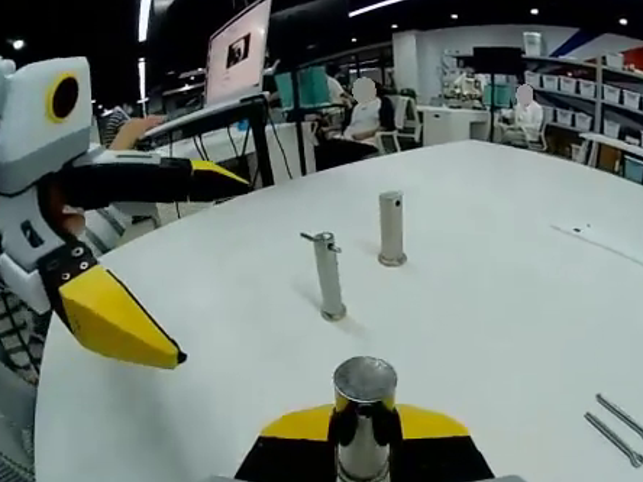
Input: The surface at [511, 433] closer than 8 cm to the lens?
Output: no
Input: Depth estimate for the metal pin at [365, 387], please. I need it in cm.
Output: ~8.7 cm
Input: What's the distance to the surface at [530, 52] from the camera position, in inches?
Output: ~134.7 in
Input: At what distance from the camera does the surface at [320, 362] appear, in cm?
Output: ~17.5 cm
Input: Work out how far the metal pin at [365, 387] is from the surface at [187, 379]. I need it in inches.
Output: ~5.4 in
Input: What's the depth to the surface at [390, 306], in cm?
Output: ~21.6 cm
